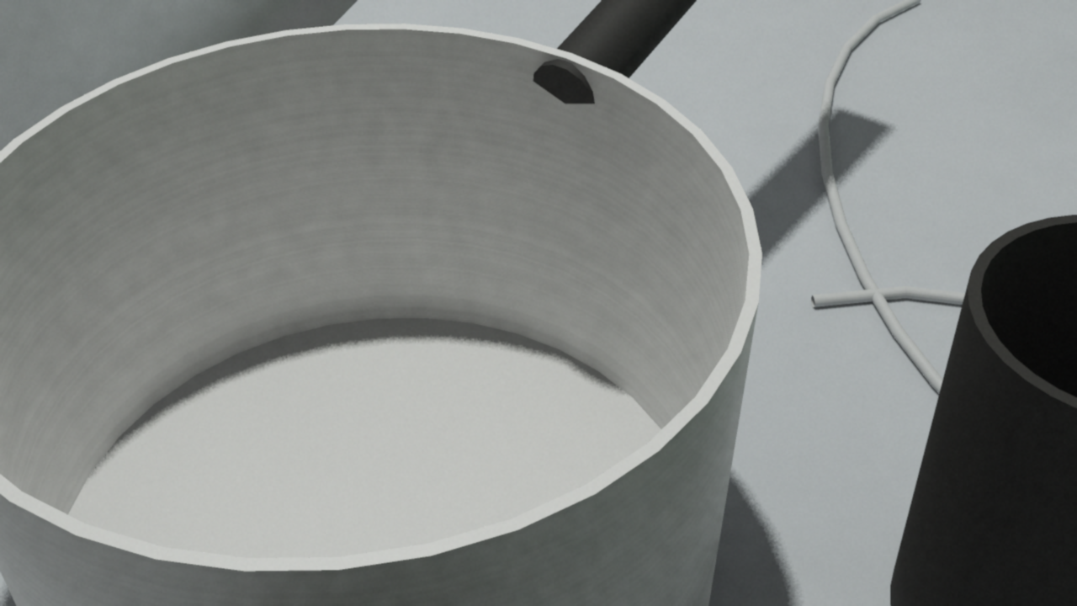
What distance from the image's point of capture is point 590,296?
0.440 m

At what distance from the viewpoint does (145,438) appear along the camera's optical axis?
1.431 ft

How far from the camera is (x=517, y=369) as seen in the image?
45.8 centimetres

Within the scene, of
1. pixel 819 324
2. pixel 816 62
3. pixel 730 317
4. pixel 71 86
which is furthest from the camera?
pixel 816 62

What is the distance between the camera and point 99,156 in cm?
39.0

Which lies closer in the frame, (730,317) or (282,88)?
(730,317)

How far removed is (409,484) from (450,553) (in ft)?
0.524

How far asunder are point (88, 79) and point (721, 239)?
0.943 ft

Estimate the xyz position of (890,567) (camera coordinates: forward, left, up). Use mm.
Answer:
(401, -102, -76)

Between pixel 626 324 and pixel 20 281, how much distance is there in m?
0.177

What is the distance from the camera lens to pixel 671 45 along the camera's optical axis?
618mm

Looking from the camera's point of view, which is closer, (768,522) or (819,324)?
(768,522)

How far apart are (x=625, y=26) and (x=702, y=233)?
0.071 meters

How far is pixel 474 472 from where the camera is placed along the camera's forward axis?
16.71 inches

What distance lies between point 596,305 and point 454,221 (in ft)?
0.176

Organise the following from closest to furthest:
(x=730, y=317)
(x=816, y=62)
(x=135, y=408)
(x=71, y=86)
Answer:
(x=730, y=317) < (x=135, y=408) < (x=71, y=86) < (x=816, y=62)

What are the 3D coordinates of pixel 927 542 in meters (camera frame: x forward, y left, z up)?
(0.356, -0.100, -0.061)

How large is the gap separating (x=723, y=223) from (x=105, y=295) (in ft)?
0.606

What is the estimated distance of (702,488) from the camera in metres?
0.315

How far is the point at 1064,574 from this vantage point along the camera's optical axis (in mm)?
322

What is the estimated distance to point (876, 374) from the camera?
1.512 feet

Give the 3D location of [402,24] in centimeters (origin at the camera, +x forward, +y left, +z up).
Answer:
(40.8, 4.0, 8.2)
